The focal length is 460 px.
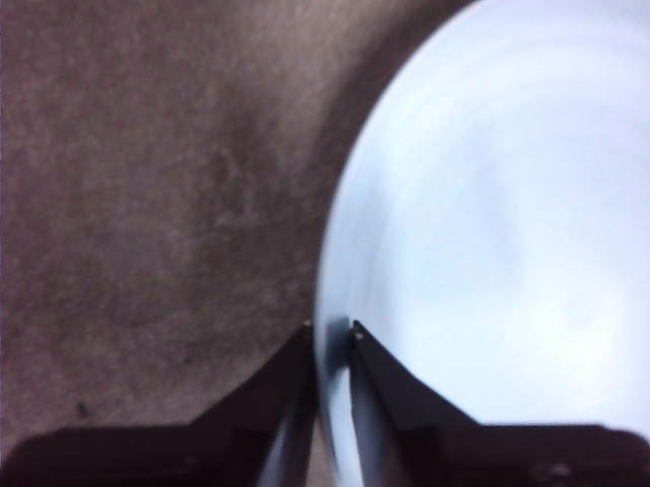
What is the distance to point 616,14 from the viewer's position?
0.140m

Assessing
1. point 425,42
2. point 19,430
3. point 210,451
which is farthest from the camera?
point 425,42

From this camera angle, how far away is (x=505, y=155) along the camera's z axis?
14.2cm

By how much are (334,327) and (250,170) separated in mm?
50

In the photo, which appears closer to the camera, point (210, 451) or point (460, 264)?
point (210, 451)

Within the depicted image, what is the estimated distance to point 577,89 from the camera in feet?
0.473

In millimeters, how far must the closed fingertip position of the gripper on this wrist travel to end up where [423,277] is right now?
33

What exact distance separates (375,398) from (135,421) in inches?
2.87

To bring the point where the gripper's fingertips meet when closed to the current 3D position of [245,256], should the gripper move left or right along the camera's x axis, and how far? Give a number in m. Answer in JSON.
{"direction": "left", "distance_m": 0.025}

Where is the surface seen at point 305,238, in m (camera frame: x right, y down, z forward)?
(-0.008, -0.002, 0.134)

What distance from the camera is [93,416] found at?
123 millimetres

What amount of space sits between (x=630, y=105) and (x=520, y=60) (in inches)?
1.67

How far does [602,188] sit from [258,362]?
12.1 cm

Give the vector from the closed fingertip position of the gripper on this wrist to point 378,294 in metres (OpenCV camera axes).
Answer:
(0.013, -0.012, 0.002)

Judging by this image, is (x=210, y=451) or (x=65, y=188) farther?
(x=65, y=188)

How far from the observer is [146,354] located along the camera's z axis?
0.126 m

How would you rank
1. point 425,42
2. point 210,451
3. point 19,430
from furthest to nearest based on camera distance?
point 425,42 → point 19,430 → point 210,451

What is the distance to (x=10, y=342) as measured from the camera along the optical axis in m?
0.118

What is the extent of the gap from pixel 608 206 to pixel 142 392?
0.498 feet

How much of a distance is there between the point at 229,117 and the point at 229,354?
0.220ft

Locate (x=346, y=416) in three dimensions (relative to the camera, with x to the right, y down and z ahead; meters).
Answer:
(0.004, 0.047, 0.125)

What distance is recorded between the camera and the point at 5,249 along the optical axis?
118mm

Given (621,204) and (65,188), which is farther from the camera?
(621,204)

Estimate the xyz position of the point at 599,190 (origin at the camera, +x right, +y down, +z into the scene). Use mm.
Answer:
(86, -17, 149)

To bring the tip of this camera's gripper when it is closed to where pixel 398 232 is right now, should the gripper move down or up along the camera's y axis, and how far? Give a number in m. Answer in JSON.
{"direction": "up", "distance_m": 0.030}

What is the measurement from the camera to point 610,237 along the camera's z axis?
5.91 inches

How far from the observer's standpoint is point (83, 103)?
12.1cm
